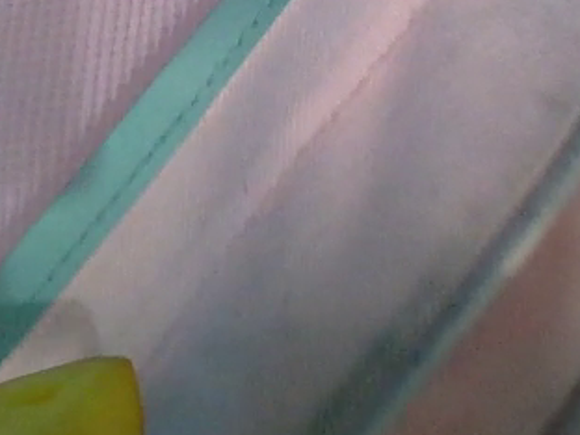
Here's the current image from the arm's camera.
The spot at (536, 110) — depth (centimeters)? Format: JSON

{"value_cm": 9.9}

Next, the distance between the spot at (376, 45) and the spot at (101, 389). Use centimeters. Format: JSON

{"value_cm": 5.9}

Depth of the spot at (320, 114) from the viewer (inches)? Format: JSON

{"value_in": 4.2}

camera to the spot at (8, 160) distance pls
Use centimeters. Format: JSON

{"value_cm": 12.2}

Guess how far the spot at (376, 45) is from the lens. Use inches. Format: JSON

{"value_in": 4.1}

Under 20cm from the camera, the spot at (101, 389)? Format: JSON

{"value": true}

